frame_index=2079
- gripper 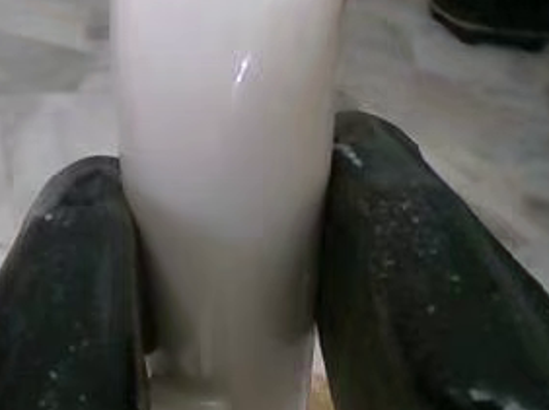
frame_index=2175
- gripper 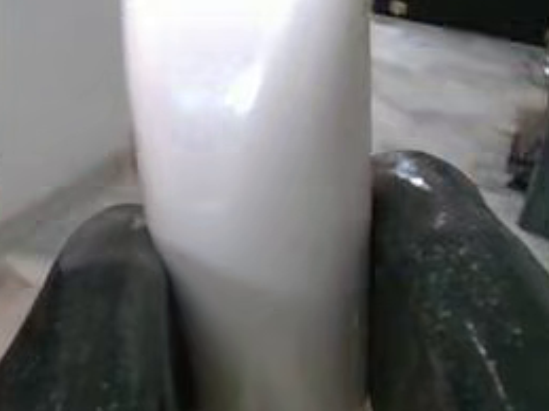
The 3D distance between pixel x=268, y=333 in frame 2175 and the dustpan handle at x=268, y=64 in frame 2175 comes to 0.024 m.
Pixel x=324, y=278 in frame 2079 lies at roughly 0.082 m from the camera.
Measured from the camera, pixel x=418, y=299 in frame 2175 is 0.071 m away.
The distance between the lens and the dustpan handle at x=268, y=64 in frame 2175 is 0.070 m.
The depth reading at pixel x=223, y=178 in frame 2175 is 0.073 m.
